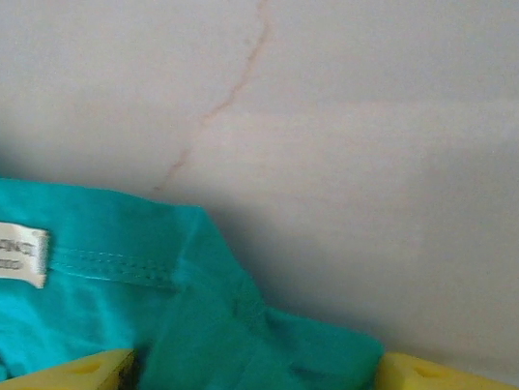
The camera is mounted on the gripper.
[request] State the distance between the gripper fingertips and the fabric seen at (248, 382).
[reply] About 0.7 cm
